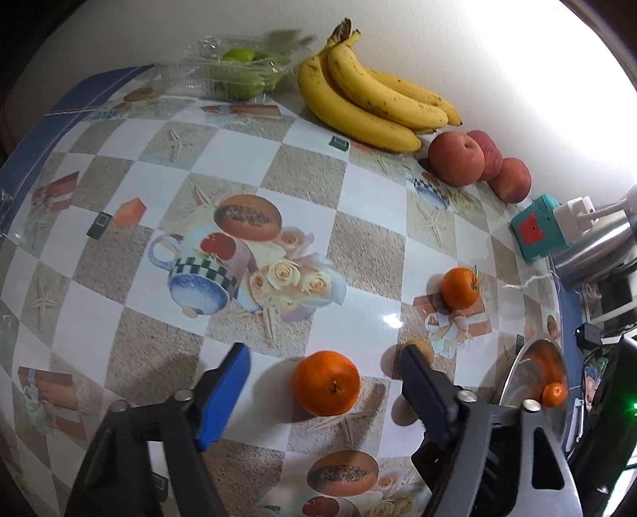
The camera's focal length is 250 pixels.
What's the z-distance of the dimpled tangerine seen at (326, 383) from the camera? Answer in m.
0.119 m
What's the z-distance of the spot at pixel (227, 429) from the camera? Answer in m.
0.122 m
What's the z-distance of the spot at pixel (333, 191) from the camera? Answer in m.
0.200 m
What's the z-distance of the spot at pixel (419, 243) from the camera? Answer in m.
0.209 m
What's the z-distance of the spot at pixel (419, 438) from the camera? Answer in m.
0.151 m
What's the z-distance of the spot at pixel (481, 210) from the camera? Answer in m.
0.265 m
